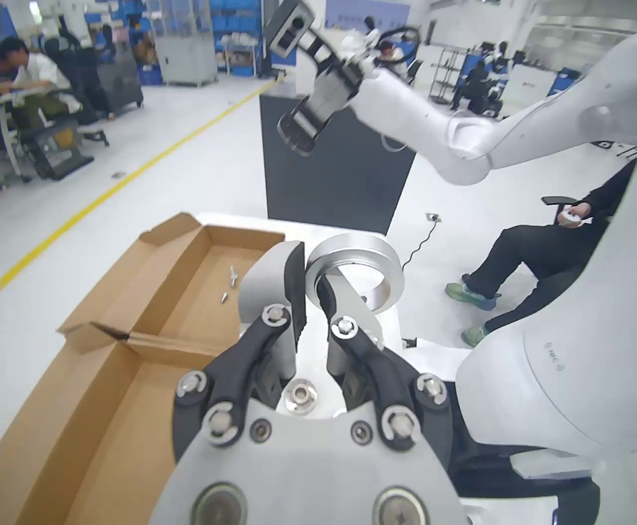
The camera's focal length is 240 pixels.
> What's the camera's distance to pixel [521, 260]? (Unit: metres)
The camera is 1.126 m from pixel [521, 260].
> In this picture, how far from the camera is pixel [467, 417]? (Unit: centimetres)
Depth: 43.6 cm.
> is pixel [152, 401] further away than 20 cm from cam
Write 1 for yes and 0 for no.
1
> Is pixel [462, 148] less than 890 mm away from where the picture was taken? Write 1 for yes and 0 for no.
1
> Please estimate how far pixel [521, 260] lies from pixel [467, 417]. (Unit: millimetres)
~1063 mm
